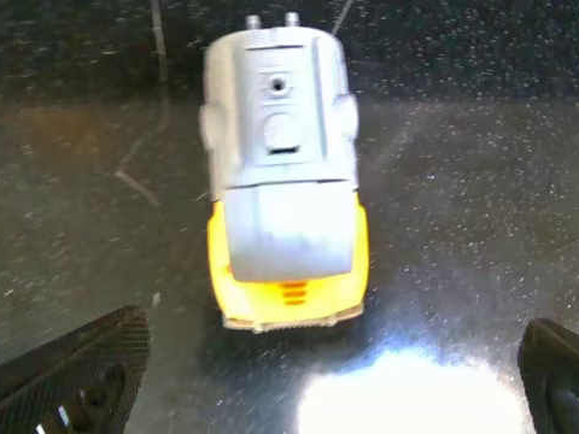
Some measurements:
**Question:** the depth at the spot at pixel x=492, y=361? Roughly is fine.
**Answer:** 7 in

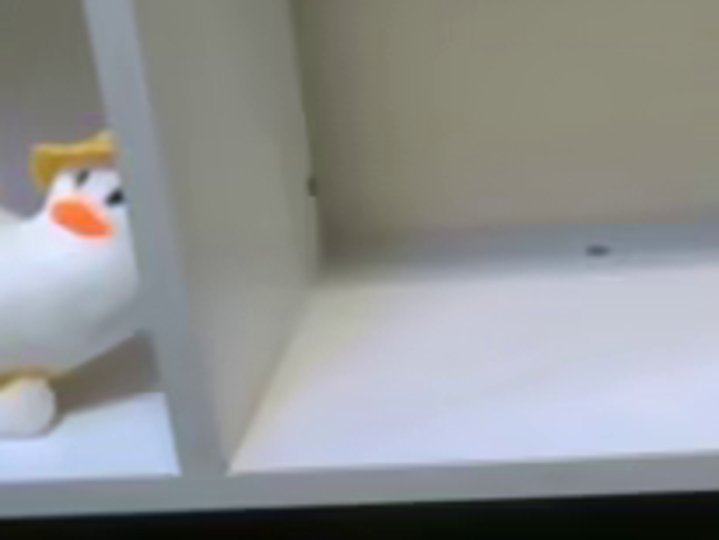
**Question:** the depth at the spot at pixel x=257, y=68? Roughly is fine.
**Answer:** 16 in

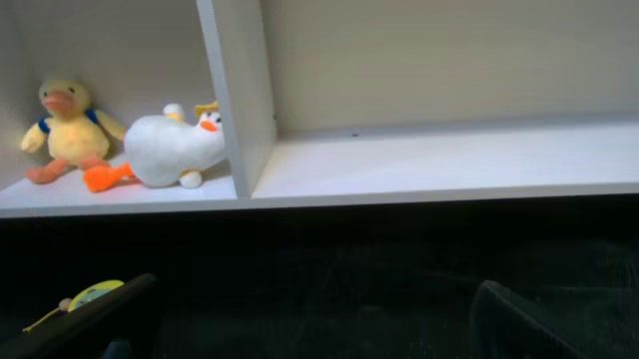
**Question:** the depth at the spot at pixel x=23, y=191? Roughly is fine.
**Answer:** 15 in

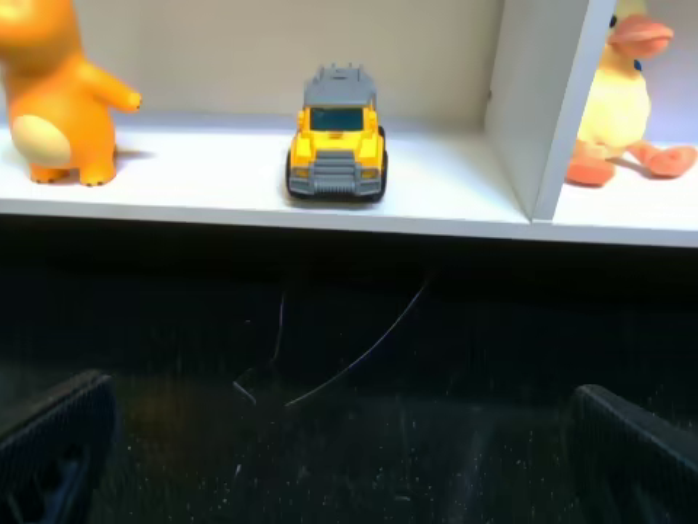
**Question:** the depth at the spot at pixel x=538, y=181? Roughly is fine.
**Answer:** 11 in

